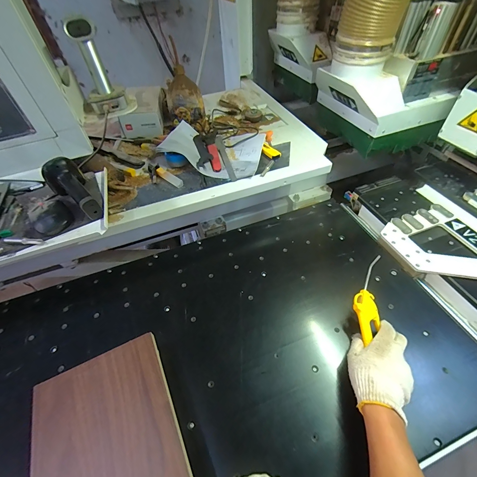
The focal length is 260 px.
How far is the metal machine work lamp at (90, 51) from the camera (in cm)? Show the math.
Edges: (71, 18), (112, 91)
Physical span: about 17.7 cm
Span in the image = sqrt((112 - 71)^2 + (91 - 18)^2) = 84 px
Distance = focal length * physical span / span in the image = 260 * 17.7 / 84 = 54.8 cm
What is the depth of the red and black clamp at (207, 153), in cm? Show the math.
Edges: (213, 130), (218, 172)
Physical span: about 12.9 cm
Span in the image = sqrt((218 - 213)^2 + (172 - 130)^2) = 42 px
Distance = focal length * physical span / span in the image = 260 * 12.9 / 42 = 79.9 cm
